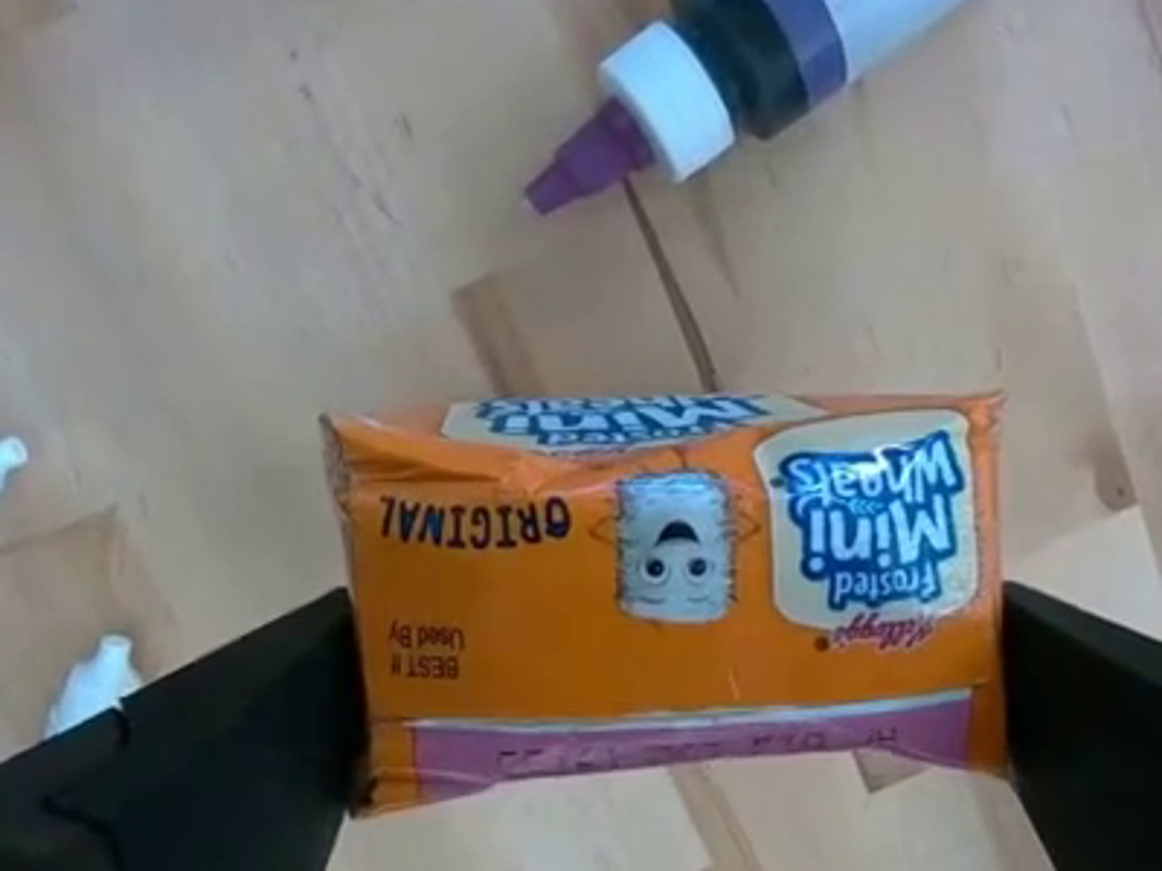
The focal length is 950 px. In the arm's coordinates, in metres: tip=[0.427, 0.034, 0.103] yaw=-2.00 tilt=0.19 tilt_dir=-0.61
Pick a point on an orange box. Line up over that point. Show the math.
Orange box: at (672, 602)
Going straight down, the gripper lands at: (701, 638)
Offset right in the picture ≈ -0.005 m
Offset up in the picture ≈ 0.010 m
Picture right, in the arm's axes = (cos(yaw), sin(yaw)) = (cos(-2.00), sin(-2.00)) = (-0.416, -0.909)
Picture up, in the arm's axes = (-sin(yaw), cos(yaw)) = (0.909, -0.416)
Move = offset right · picture right + offset up · picture up = -0.005 · (-0.416, -0.909) + 0.010 · (0.909, -0.416) = (0.011, 0.000) m
Goal = tip + move = (0.427, 0.034) + (0.011, 0.000) = (0.438, 0.034) m
Distance to move = √(0.011² + 0.000²) = 0.011 m
Already lined up (within 0.02 m)? 0.011 < 0.02, so yes
